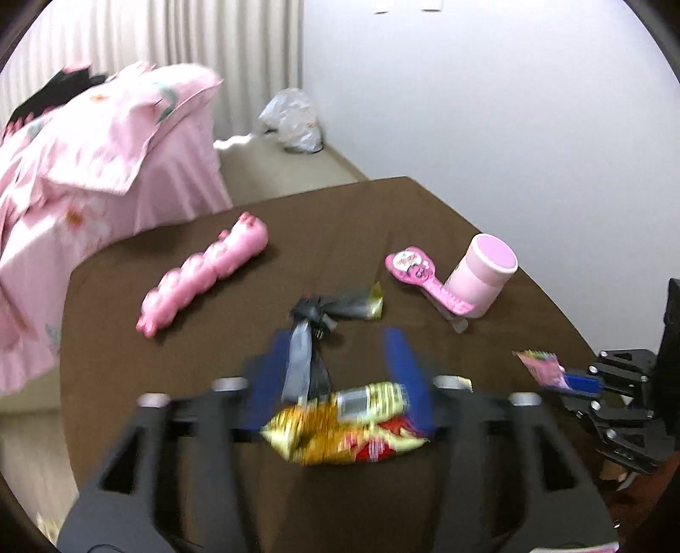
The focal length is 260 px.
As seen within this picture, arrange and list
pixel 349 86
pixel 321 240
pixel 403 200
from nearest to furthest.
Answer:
pixel 321 240 → pixel 403 200 → pixel 349 86

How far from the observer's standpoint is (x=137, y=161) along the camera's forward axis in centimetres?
19.1

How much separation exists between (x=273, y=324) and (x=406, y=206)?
25.2 centimetres

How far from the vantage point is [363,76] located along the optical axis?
3.217 feet

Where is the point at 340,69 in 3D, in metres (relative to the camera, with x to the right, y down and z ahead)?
(0.019, -1.114, 1.126)

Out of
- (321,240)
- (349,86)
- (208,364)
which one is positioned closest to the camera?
(208,364)

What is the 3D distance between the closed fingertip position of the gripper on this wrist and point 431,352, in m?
0.110

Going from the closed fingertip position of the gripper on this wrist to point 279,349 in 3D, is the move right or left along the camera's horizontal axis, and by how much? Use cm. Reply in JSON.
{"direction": "left", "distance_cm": 2.2}

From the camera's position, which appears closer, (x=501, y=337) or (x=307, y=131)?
(x=501, y=337)

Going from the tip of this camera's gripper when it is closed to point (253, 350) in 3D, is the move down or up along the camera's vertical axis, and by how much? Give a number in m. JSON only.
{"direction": "down", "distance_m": 0.024}

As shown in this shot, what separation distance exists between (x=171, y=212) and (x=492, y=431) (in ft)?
1.223

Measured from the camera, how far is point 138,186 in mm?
230

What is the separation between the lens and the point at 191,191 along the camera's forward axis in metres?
0.318

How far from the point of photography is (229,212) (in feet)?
0.949

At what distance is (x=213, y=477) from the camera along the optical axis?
0.130 ft

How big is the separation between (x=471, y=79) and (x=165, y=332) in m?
0.886

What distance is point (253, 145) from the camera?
166.4 centimetres

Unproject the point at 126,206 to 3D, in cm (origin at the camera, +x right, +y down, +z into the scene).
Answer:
(-25.5, -8.0, 23.4)

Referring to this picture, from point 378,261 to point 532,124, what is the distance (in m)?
0.591

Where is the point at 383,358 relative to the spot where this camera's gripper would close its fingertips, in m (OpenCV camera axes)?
(0.037, 0.032, 0.062)

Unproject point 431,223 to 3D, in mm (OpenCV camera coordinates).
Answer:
(128, -66, 333)

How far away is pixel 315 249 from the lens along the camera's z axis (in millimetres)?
267

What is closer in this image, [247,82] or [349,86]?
[349,86]

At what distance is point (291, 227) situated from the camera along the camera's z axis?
0.936 ft

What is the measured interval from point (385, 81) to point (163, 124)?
98.1cm

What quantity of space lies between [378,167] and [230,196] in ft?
2.431
